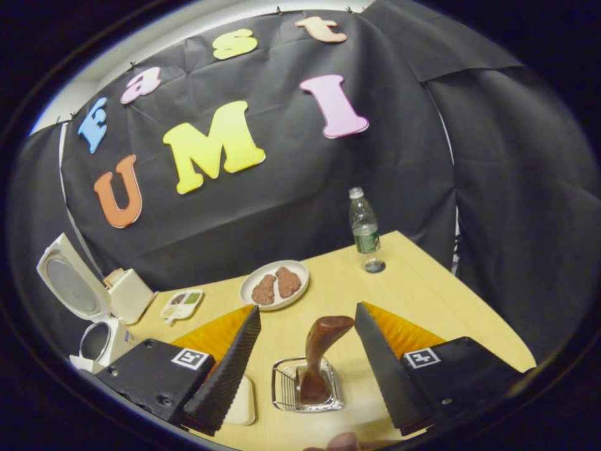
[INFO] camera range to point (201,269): 70.4 cm
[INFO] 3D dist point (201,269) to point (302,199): 48.9 cm
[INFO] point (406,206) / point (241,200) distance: 60.4 cm
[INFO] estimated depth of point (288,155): 63.0 cm
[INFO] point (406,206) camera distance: 68.8 cm
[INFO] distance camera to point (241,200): 65.9 cm
